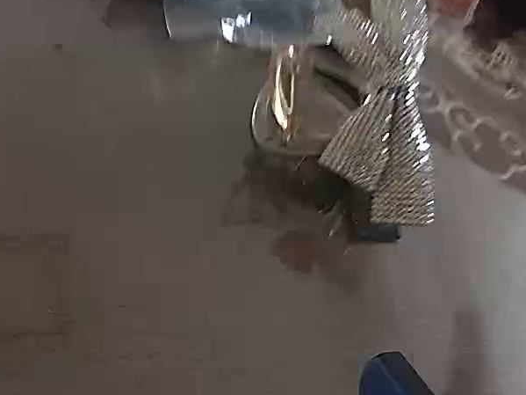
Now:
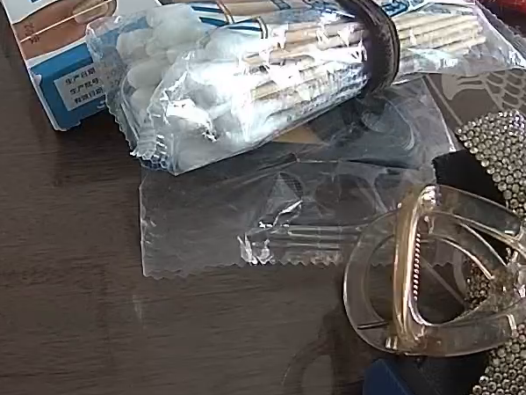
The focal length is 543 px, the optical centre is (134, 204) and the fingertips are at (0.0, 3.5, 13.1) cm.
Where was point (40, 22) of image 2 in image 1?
out of view
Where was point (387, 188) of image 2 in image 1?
[303, 19]
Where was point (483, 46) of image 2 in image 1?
out of view
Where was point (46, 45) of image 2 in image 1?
out of view
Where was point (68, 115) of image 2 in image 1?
out of view
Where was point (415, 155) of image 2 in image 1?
[319, 8]
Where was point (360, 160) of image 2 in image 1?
[288, 6]
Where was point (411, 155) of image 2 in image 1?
[317, 8]
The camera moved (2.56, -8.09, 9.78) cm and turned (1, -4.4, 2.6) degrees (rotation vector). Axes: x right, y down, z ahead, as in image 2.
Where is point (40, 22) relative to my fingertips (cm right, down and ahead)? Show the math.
In image 1: out of view, so can't triangulate
Depth ≈ 15.2 cm
Right of the camera ≈ -2.8 cm
Down from the camera ≈ -5.3 cm
Offset = (right, down, depth) - fingertips = (-2.8, -5.3, 15.2) - (0.0, 3.5, 13.1) = (-2.8, -8.8, 2.1) cm
If I closed now, would that point be between the fingertips? no
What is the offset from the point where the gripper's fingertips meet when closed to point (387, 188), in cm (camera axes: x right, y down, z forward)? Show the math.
In image 1: (303, 19)
Lens distortion: too large to triangulate
Depth ≈ 14.6 cm
Right of the camera ≈ 7.4 cm
Down from the camera ≈ -0.4 cm
Offset = (right, down, depth) - fingertips = (7.4, -0.4, 14.6) - (0.0, 3.5, 13.1) = (7.4, -3.9, 1.5) cm
If I closed now, would that point be between the fingertips? no
